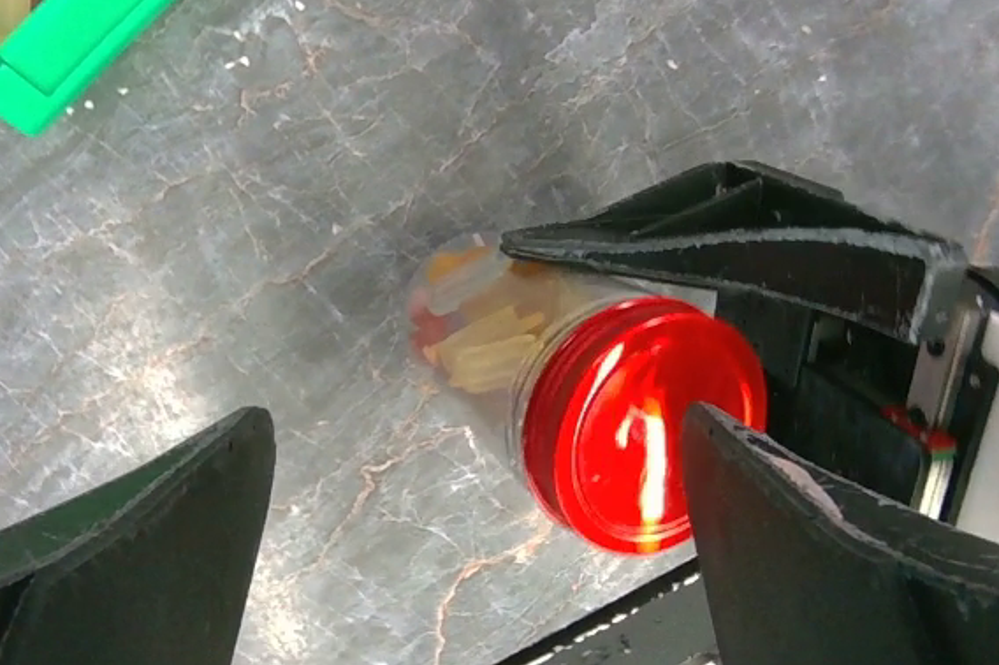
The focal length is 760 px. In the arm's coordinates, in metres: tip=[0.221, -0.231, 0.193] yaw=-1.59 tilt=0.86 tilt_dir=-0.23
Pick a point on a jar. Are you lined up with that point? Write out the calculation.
Jar: pixel (577, 361)
Where the gripper would land, going straight down: (375, 352)
Gap right in the image ≈ 0.029 m
Gap up in the image ≈ 0.010 m
Image right, in the arm's axes = (cos(yaw), sin(yaw)) = (cos(-1.59), sin(-1.59)) = (-0.019, -1.000)
Image up, in the arm's axes = (-sin(yaw), cos(yaw)) = (1.000, -0.019)
Move = gap right * image right + gap up * image up = 0.029 * (-0.019, -1.000) + 0.010 * (1.000, -0.019) = (0.009, -0.029) m
New position = tip + move = (0.221, -0.231) + (0.009, -0.029) = (0.230, -0.260) m
Length of the move = sqrt(0.009^2 + (-0.029)^2) = 0.030 m
Lined up (within 0.02 m)? 0.030 >= 0.02, so no
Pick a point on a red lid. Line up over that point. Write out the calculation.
Red lid: pixel (649, 361)
Where the gripper would land, going straight down: (375, 352)
Gap right in the image ≈ 0.046 m
Gap up in the image ≈ 0.009 m
Image right, in the arm's axes = (cos(yaw), sin(yaw)) = (cos(-1.59), sin(-1.59)) = (-0.019, -1.000)
Image up, in the arm's axes = (-sin(yaw), cos(yaw)) = (1.000, -0.019)
Move = gap right * image right + gap up * image up = 0.046 * (-0.019, -1.000) + 0.009 * (1.000, -0.019) = (0.008, -0.046) m
New position = tip + move = (0.221, -0.231) + (0.008, -0.046) = (0.229, -0.277) m
Length of the move = sqrt(0.008^2 + (-0.046)^2) = 0.047 m
Lined up before the move (within 0.02 m)? 0.047 >= 0.02, so no
